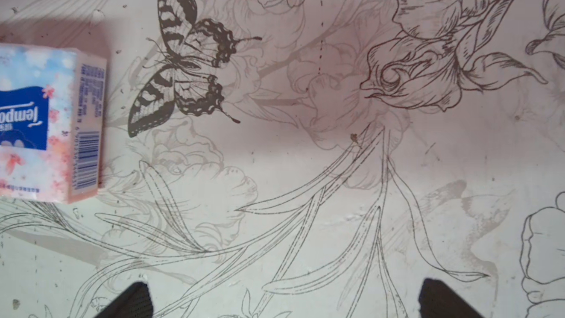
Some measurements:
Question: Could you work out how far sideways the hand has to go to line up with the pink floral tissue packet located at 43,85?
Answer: 12.3 cm left

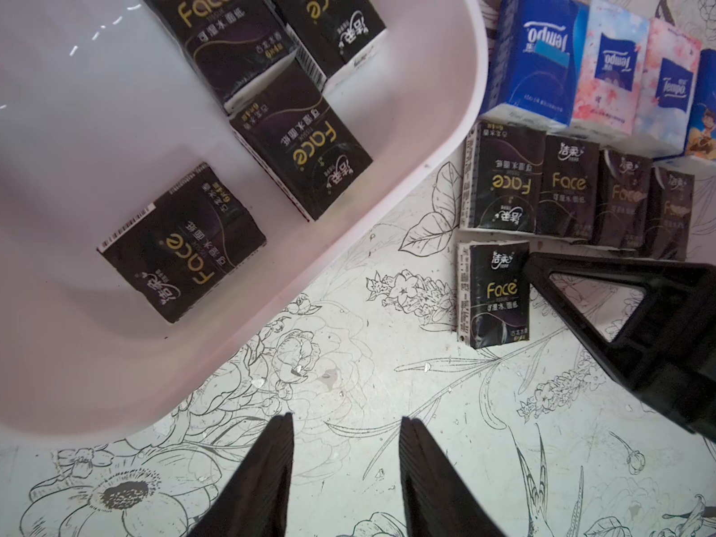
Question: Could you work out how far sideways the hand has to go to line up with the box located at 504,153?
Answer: 9.6 cm right

